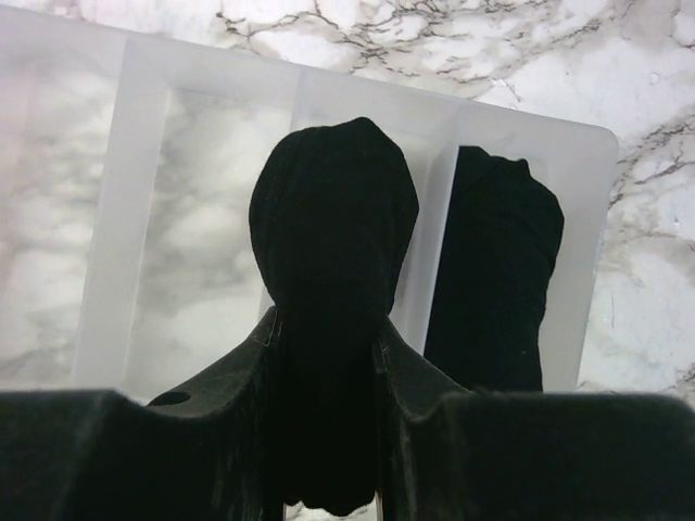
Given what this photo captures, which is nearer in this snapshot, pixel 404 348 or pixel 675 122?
pixel 404 348

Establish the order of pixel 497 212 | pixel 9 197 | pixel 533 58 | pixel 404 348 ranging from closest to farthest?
pixel 404 348
pixel 497 212
pixel 9 197
pixel 533 58

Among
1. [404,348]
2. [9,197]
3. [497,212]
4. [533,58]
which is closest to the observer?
[404,348]

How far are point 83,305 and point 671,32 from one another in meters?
0.369

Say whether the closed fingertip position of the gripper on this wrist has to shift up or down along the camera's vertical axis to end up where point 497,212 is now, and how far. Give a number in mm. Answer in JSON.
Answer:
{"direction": "up", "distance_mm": 43}

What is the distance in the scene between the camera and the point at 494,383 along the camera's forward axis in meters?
0.196

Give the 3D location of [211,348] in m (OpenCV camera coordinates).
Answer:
(-0.076, 0.046, 0.230)

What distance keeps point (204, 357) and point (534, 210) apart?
0.607 feet

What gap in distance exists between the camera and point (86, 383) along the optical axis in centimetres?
22.5

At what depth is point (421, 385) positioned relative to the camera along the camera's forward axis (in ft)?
0.262

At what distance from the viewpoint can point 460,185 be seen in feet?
0.632

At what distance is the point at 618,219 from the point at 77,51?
30.9 centimetres

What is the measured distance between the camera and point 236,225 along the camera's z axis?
0.230 m

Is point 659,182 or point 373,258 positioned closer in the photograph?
point 373,258

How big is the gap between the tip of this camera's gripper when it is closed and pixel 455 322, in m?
0.068

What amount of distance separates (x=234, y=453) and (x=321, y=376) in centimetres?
4.8

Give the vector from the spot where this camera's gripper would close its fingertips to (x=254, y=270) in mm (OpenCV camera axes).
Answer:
(-46, -16, 82)

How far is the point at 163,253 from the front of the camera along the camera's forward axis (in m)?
0.227

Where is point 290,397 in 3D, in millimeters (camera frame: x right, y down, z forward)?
(-16, 35, 111)

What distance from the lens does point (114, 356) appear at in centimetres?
22.6

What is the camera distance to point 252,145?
229 millimetres

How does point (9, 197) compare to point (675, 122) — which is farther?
point (675, 122)

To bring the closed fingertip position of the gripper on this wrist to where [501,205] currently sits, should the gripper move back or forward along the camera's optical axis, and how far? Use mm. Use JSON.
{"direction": "forward", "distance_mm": 43}

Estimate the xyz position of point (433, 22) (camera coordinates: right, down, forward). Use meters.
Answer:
(0.047, -0.136, 0.237)

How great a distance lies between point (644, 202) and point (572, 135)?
0.212ft

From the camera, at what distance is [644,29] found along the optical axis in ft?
0.815

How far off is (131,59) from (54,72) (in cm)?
6.1
